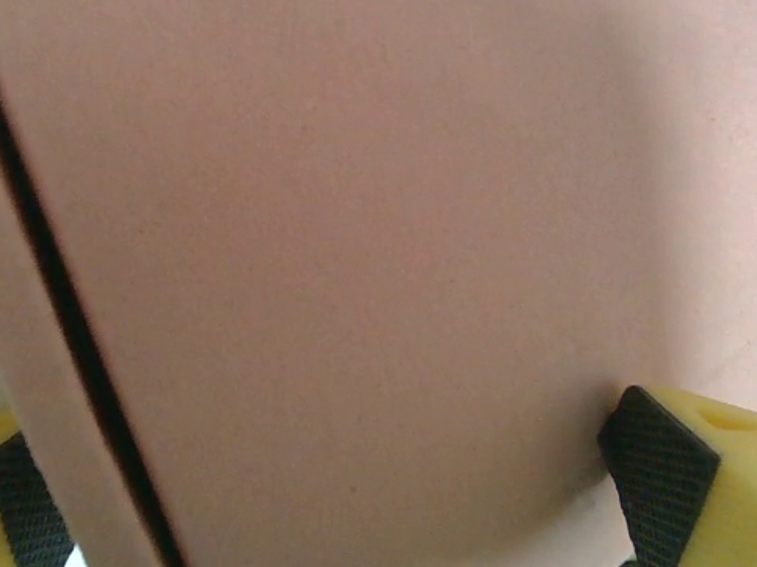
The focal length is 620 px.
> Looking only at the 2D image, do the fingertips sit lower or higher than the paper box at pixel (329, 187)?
lower
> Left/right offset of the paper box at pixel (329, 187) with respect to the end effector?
left: 0.1 in
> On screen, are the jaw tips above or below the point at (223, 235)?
below
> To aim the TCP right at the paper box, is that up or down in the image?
up
